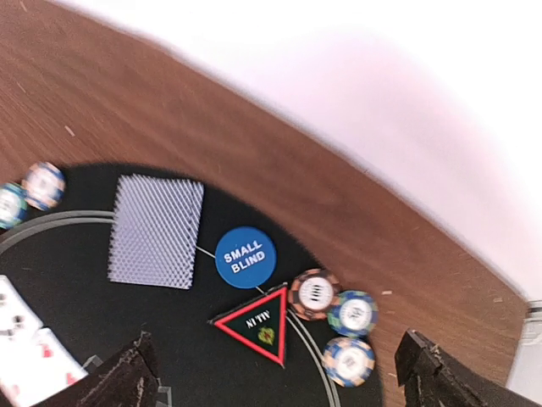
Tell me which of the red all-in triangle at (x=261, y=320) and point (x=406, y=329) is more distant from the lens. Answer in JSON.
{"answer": "point (x=406, y=329)"}
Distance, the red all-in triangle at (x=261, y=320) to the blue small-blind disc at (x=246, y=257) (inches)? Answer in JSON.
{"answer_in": 2.0}
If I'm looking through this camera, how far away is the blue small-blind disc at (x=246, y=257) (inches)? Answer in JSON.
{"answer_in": 8.8}
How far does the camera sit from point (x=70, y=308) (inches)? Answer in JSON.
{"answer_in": 7.1}
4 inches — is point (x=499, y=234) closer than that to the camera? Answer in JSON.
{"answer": false}
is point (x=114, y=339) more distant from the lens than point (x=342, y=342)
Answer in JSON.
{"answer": false}
